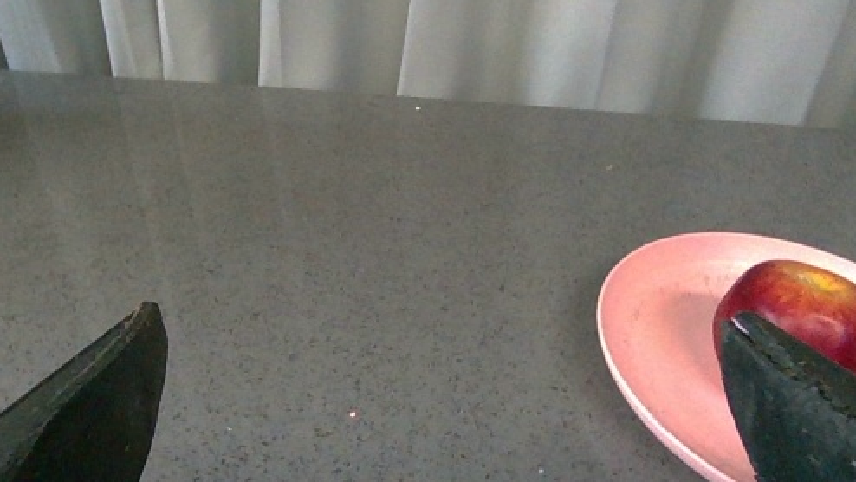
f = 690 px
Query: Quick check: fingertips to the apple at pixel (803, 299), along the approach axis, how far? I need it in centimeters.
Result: 20.9 cm
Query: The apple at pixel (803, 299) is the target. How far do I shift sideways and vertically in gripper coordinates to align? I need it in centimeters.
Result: right: 22.1 cm and down: 16.5 cm
